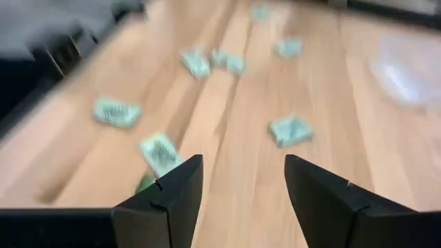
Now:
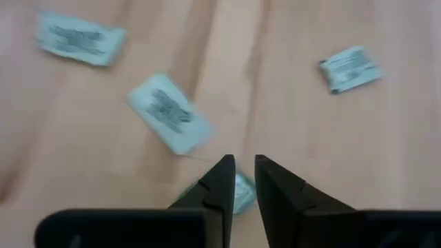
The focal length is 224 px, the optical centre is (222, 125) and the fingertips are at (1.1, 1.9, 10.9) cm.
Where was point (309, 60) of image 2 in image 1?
[260, 125]
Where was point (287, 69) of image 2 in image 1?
[245, 130]
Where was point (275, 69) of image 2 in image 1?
[236, 129]
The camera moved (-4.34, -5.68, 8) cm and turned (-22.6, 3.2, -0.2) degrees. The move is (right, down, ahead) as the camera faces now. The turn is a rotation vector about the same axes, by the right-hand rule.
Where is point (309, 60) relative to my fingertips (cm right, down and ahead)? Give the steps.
Same point in image 1: (260, 125)
Lens distortion: small
With the camera's turn undone = (260, 125) rotated by (22.6, -3.2, 0.2) degrees = (250, 32)
Parallax in x = 250 - 309 = -59 px
Pixels from centre = 250 - 222 = 28 px
Depth = (focal length × move right - pixels from centre × move ahead) / parallax = (224 × (-4.34) - 28 × 8) / (-59) = (-972.16 - 224) / (-59) = -1196.16 / (-59) = 20.3 cm
Right of the camera = (x - centre x) × depth / focal length = (309 - 222) × 20.3 / 224 = 7.9 cm
Down from the camera = (y - centre y) × depth / focal length = (60 - 125) × 20.3 / 224 = -5.9 cm
From the fingertips = (right, down, depth) - fingertips = (7.9, -5.9, 20.3) - (1.1, 1.9, 10.9) = (6.8, -7.8, 9.4) cm
Between the fingers? no
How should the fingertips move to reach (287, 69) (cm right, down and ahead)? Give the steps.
Same point in image 1: (245, 130)
Lens distortion: small
With the camera's turn undone = (245, 130) rotated by (22.6, -3.2, 0.2) degrees = (234, 38)
Parallax in x = 234 - 287 = -53 px
Pixels from centre = 234 - 222 = 12 px
Depth = (focal length × move right - pixels from centre × move ahead) / parallax = (224 × (-4.34) - 12 × 8) / (-53) = (-972.16 - 96) / (-53) = -1068.16 / (-53) = 20.2 cm
Right of the camera = (x - centre x) × depth / focal length = (287 - 222) × 20.2 / 224 = 5.9 cm
Down from the camera = (y - centre y) × depth / focal length = (69 - 125) × 20.2 / 224 = -5.0 cm
From the fingertips = (right, down, depth) - fingertips = (5.9, -5.0, 20.2) - (1.1, 1.9, 10.9) = (4.8, -6.9, 9.3) cm
Between the fingers? no
